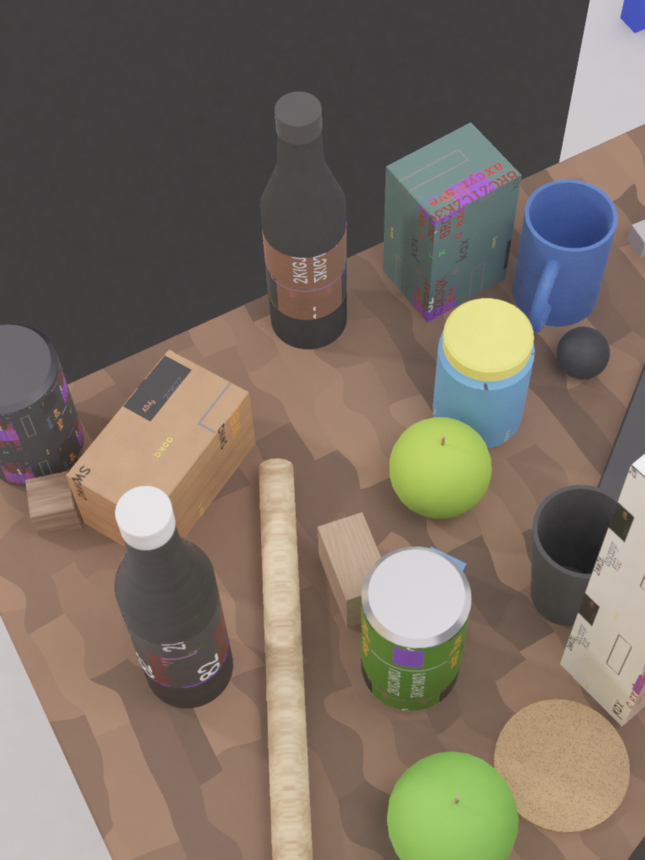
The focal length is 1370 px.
0.5 metres — is the cup near (570, 545) closer than that to the camera? Answer yes or no.

No.

how much behind the bottle near (170, 604) is pixel (82, 343)
Use a full sentence.

From the camera, pixel (82, 343) is more distant than the bottle near (170, 604) by 0.797 metres.

Is pixel (117, 89) nearer to the camera than pixel (478, 367), or the other way round? Use a full sentence.

Measured from the camera, the closer of pixel (478, 367) and pixel (117, 89) is pixel (478, 367).

Camera distance of the jar near (485, 368)? Use a full sentence.

The camera is separated from the jar near (485, 368) by 0.916 metres.

Depth of pixel (102, 81) from the viewer? Use a full sentence.

The z-distance from the camera to pixel (102, 81) is 1.278 metres.

Pixel (473, 495) is how far from the camera? Use a full sentence.

The z-distance from the camera to pixel (473, 495) is 0.939 metres.

i need the depth for pixel (486, 312)
Use a full sentence.

Pixel (486, 312) appears at a camera distance of 0.939 metres.

What's the as-the-crow-flies distance from the jar near (485, 368) to the bottle near (170, 604)? Use a full sentence.

The Euclidean distance from the jar near (485, 368) to the bottle near (170, 604) measures 0.277 metres.

